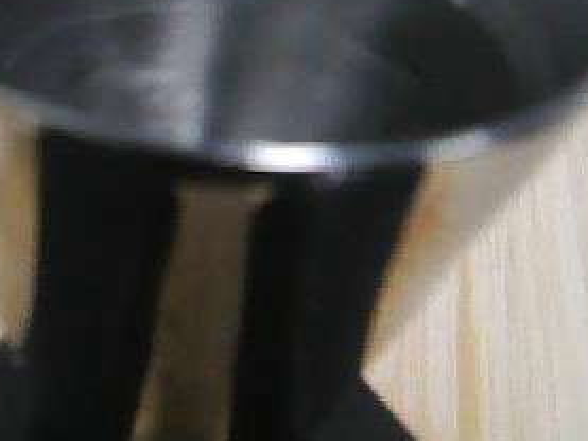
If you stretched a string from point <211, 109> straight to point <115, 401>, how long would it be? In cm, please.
3.8 cm.
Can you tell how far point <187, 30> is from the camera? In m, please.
0.104 m.
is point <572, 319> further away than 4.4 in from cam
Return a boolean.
True
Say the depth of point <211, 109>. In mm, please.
104 mm.
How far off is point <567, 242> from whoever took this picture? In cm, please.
22.6 cm.
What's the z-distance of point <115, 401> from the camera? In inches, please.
2.9 in.
